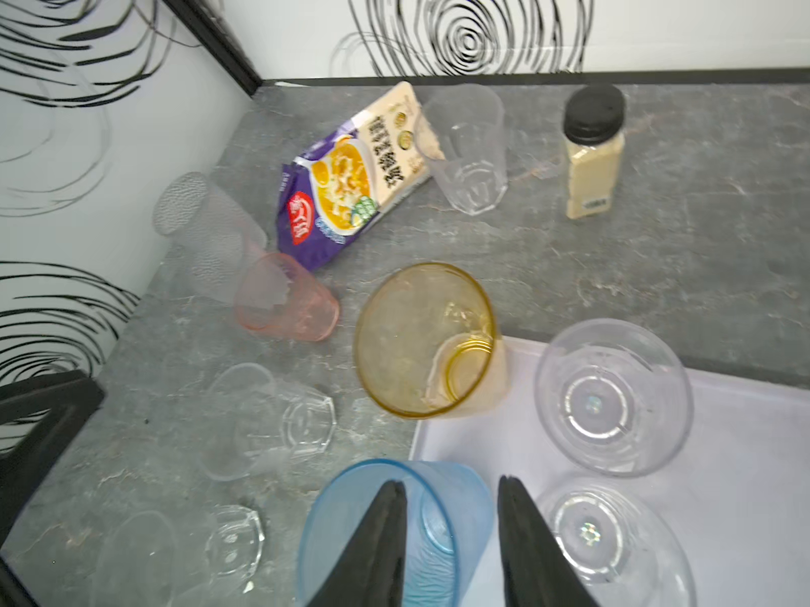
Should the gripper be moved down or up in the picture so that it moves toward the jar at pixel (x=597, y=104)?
up
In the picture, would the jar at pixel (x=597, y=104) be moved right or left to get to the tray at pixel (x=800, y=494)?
right
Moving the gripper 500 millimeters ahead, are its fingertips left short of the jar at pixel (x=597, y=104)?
No.
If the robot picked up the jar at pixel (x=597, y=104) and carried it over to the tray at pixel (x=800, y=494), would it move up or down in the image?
down
